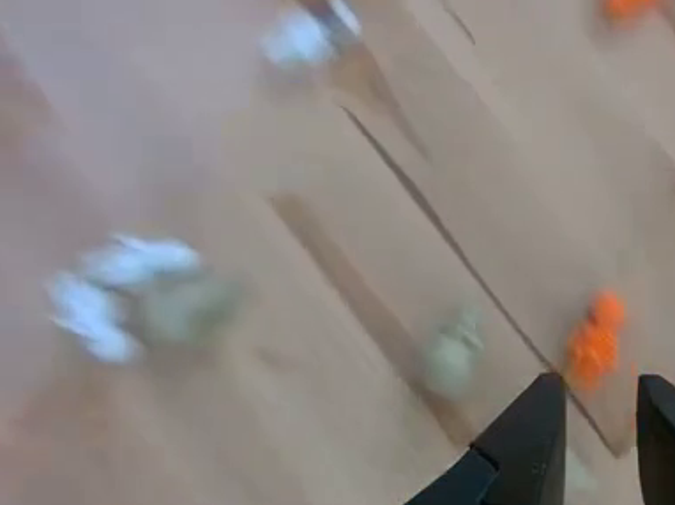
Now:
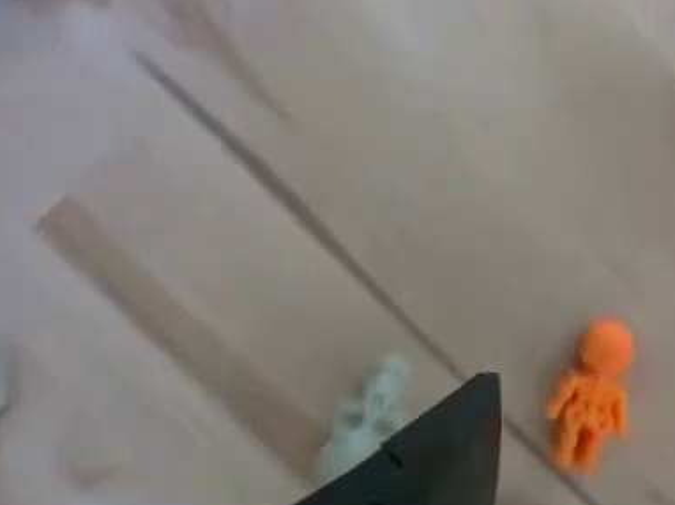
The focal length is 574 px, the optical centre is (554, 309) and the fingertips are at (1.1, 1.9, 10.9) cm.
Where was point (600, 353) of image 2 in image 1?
[601, 312]
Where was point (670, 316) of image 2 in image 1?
[649, 296]
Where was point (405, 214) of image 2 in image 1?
[491, 216]
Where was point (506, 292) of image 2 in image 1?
[545, 267]
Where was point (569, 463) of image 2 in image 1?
[575, 378]
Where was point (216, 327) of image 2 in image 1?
[364, 272]
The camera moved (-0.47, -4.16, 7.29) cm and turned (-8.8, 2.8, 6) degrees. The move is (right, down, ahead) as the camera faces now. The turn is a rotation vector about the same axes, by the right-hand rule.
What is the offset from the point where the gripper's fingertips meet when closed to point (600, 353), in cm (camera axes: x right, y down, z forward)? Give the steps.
In image 1: (601, 312)
Lens distortion: small
Corrected for the turn = (601, 312) rotated by (8.8, -2.8, -6) degrees = (569, 220)
Shift in y = 220 − 353 = -133 px
Pixels from centre = 220 − 309 = -89 px
Depth = (focal length × move down − pixels from centre × move ahead) ÷ shift = (574 × (-4.16) − (-89) × 7.29) ÷ (-133) = (-2387.84 − (-648.81)) ÷ (-133) = -1739.03 ÷ (-133) = 13.1 cm
Right of the camera = (x − centre x) × depth ÷ focal length = (600 − 554) × 13.1 ÷ 574 = 1.0 cm
Down from the camera = (y − centre y) × depth ÷ focal length = (353 − 309) × 13.1 ÷ 574 = 1.0 cm
From the fingertips = (right, down, depth) − fingertips = (1.0, 1.0, 13.1) − (1.1, 1.9, 10.9) = (-0.1, -0.9, 2.2) cm
Between the fingers? no
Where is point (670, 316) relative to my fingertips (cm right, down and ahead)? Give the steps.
In image 1: (649, 296)
Lens distortion: small
Corrected for the turn = (649, 296) rotated by (8.8, -2.8, -6) degrees = (615, 199)
Shift in y = 199 − 316 = -117 px
Pixels from centre = 199 − 309 = -110 px
Depth = (focal length × move down − pixels from centre × move ahead) ÷ shift = (574 × (-4.16) − (-110) × 7.29) ÷ (-117) = (-2387.84 − (-801.9)) ÷ (-117) = -1585.94 ÷ (-117) = 13.6 cm
Right of the camera = (x − centre x) × depth ÷ focal length = (670 − 554) × 13.6 ÷ 574 = 2.7 cm
Down from the camera = (y − centre y) × depth ÷ focal length = (316 − 309) × 13.6 ÷ 574 = 0.2 cm
From the fingertips = (right, down, depth) − fingertips = (2.7, 0.2, 13.6) − (1.1, 1.9, 10.9) = (1.6, -1.7, 2.7) cm
Between the fingers? no
